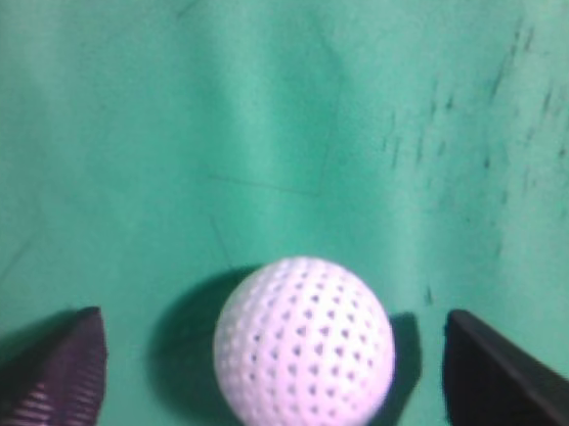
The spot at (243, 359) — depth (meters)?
0.104 m.
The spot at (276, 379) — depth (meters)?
0.102 m.
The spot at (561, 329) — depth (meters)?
0.145 m.
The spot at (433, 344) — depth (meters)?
0.145 m.
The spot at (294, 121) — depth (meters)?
0.134 m.
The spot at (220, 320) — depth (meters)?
0.114 m.
